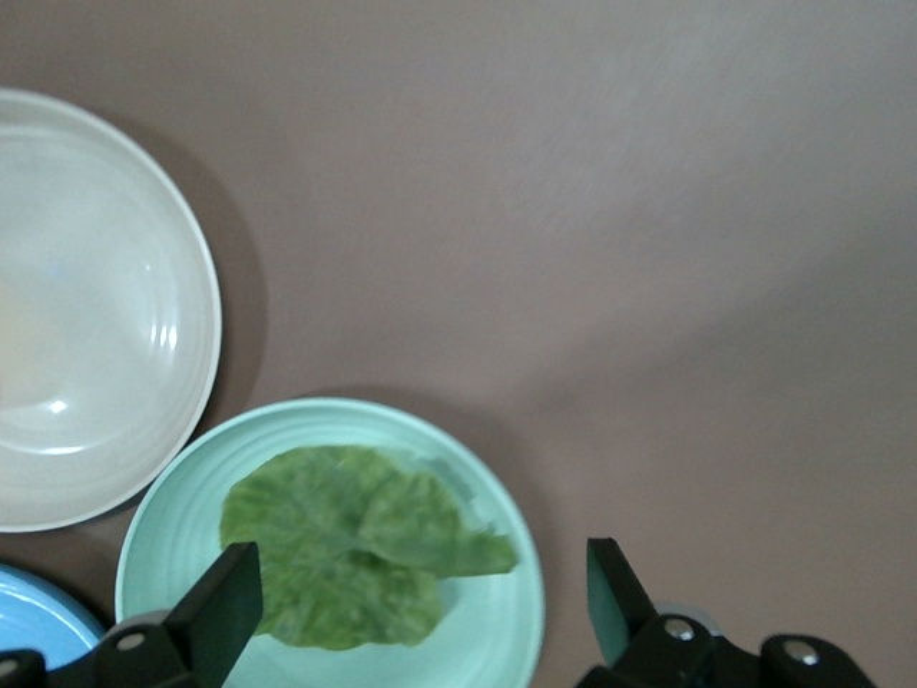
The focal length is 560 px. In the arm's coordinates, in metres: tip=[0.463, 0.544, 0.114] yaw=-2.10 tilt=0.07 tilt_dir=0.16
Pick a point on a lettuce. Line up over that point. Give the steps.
Lettuce: at (351, 546)
Going straight down, the gripper lands at: (445, 465)
Error right in the image ≈ -0.045 m
Error up in the image ≈ -0.039 m
Image right, in the arm's axes = (cos(yaw), sin(yaw)) = (cos(-2.10), sin(-2.10)) = (-0.505, -0.863)
Image up, in the arm's axes = (-sin(yaw), cos(yaw)) = (0.863, -0.505)
Move = error right * image right + error up * image up = -0.045 * (-0.505, -0.863) + (-0.039) * (0.863, -0.505) = (-0.011, 0.059) m
Target = tip + move = (0.463, 0.544) + (-0.011, 0.059) = (0.452, 0.603) m
Length of the move = sqrt((-0.011)^2 + 0.059^2) = 0.060 m
Lined up already (within 0.02 m)? 0.060 >= 0.02, so no
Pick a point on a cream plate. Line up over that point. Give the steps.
Cream plate: at (86, 314)
Going straight down, the gripper lands at: (445, 465)
Error right in the image ≈ -0.176 m
Error up in the image ≈ 0.071 m
Image right, in the arm's axes = (cos(yaw), sin(yaw)) = (cos(-2.10), sin(-2.10)) = (-0.505, -0.863)
Image up, in the arm's axes = (-sin(yaw), cos(yaw)) = (0.863, -0.505)
Move = error right * image right + error up * image up = -0.176 * (-0.505, -0.863) + 0.071 * (0.863, -0.505) = (0.150, 0.116) m
Target = tip + move = (0.463, 0.544) + (0.150, 0.116) = (0.613, 0.660) m
Length of the move = sqrt(0.150^2 + 0.116^2) = 0.190 m
Lined up already (within 0.02 m)? 0.190 >= 0.02, so no
